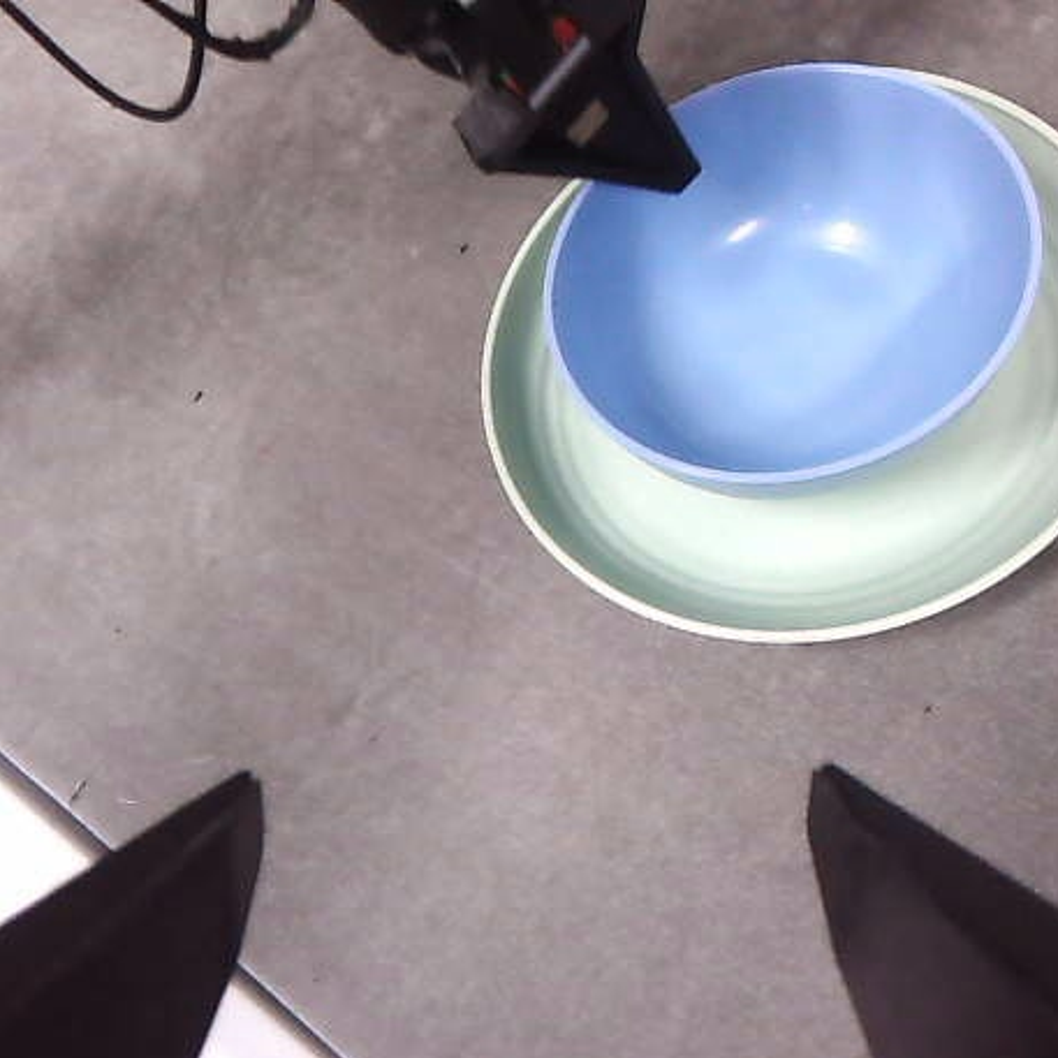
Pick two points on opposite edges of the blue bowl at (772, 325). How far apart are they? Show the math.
Actual span ≈ 13.4 cm
Edge pixels: (616, 436), (979, 116)
Span in pixels = √((979 - 616)² + (436 - 116)²) = 484 px
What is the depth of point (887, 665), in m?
0.31
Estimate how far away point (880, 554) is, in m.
0.32
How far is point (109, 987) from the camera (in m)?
0.09
